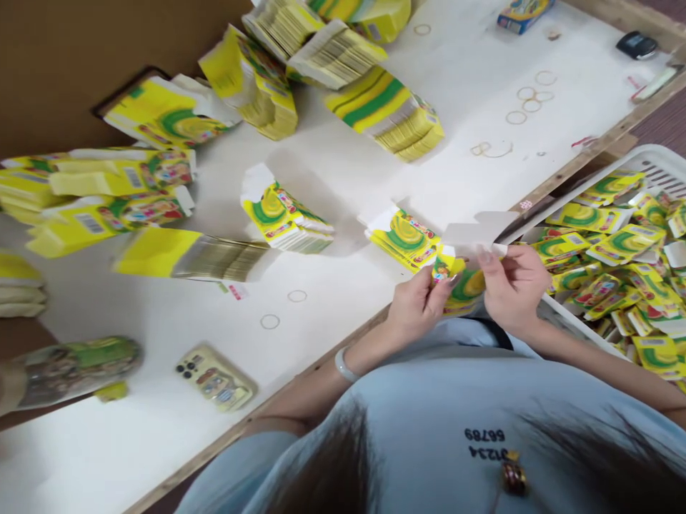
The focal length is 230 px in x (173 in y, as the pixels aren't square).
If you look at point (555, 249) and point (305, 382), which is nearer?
point (305, 382)

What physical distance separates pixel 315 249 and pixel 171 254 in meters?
0.217

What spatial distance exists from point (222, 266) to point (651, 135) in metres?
1.604

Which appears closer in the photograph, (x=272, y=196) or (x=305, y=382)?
(x=305, y=382)

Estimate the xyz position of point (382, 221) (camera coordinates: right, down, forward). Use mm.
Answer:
(68, -79, 379)

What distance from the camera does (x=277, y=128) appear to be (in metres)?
0.446

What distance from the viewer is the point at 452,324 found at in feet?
1.094

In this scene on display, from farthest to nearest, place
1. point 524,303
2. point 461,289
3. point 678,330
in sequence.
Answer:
point 678,330
point 461,289
point 524,303

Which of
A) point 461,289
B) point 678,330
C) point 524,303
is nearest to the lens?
point 524,303

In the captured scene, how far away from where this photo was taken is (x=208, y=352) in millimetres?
500

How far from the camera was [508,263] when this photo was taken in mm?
191

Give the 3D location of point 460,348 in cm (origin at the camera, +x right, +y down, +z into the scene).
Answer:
(16.9, 17.8, 29.7)

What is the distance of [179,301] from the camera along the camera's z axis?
0.537 m

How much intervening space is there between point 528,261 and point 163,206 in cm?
55.7

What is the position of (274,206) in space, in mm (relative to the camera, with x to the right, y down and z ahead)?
(-95, -101, 390)

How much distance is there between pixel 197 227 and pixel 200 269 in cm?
13.1

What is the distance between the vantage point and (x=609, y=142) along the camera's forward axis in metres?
0.246

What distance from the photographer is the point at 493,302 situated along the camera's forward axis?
191 mm

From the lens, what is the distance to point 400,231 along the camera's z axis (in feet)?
1.187

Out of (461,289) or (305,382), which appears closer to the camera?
(461,289)

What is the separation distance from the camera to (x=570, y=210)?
339 millimetres

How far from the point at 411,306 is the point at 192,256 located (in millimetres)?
374

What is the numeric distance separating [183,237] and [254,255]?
0.099m
